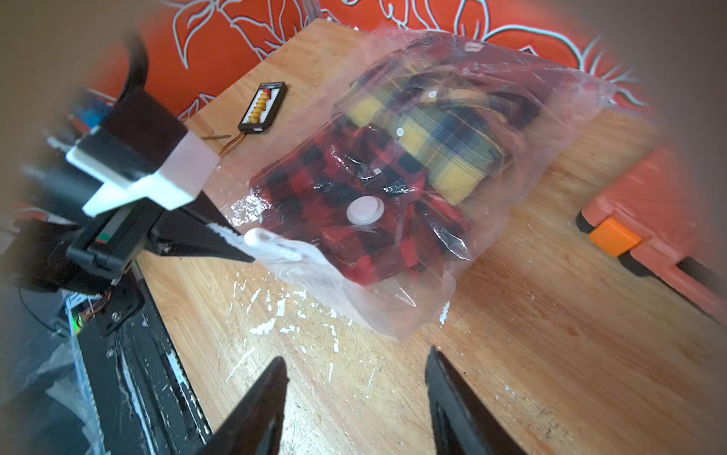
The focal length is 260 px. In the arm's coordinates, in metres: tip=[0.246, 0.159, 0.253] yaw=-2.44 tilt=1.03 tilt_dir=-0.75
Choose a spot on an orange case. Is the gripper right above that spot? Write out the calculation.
Orange case: at (648, 220)
Where the gripper would land: (399, 385)
Offset right in the image: about 0.275 m
Offset up in the image: about 0.137 m
Image right, in the arm's axes = (cos(yaw), sin(yaw)) = (cos(-2.44), sin(-2.44)) = (-0.764, -0.645)
Image up, in the arm's axes = (-sin(yaw), cos(yaw)) = (0.645, -0.764)
Move = offset right * image right + offset up * image up = 0.275 * (-0.764, -0.645) + 0.137 * (0.645, -0.764) = (-0.122, -0.282) m
New position = tip + move = (0.246, 0.159) + (-0.122, -0.282) = (0.124, -0.123) m
Length of the move = sqrt((-0.122)^2 + (-0.282)^2) = 0.307 m
Lined up (within 0.02 m)? 0.307 >= 0.02, so no
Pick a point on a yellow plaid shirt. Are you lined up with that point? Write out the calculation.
Yellow plaid shirt: at (444, 137)
Where the gripper would land: (399, 385)
Offset right in the image: about 0.089 m
Offset up in the image: about 0.271 m
Image right, in the arm's axes = (cos(yaw), sin(yaw)) = (cos(-2.44), sin(-2.44)) = (-0.764, -0.645)
Image up, in the arm's axes = (-sin(yaw), cos(yaw)) = (0.645, -0.764)
Move = offset right * image right + offset up * image up = 0.089 * (-0.764, -0.645) + 0.271 * (0.645, -0.764) = (0.107, -0.264) m
New position = tip + move = (0.246, 0.159) + (0.107, -0.264) = (0.353, -0.105) m
Length of the move = sqrt(0.107^2 + (-0.264)^2) = 0.285 m
Lined up (within 0.02 m)? 0.285 >= 0.02, so no
